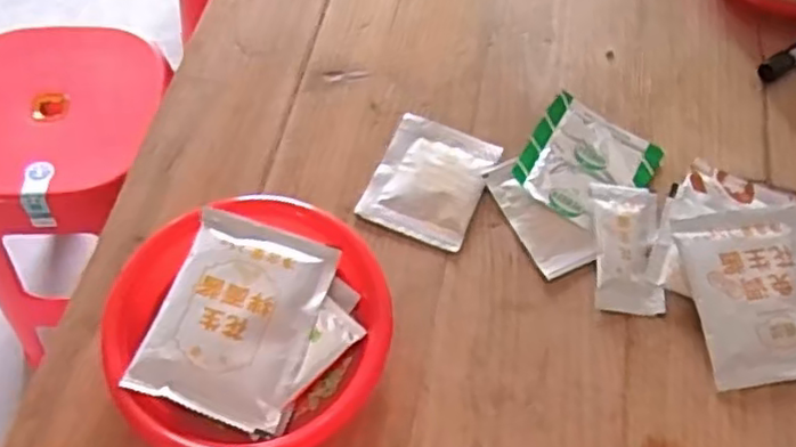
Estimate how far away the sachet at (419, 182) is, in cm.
44.8
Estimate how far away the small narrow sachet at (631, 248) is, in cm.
42.3
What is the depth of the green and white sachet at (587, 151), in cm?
44.9
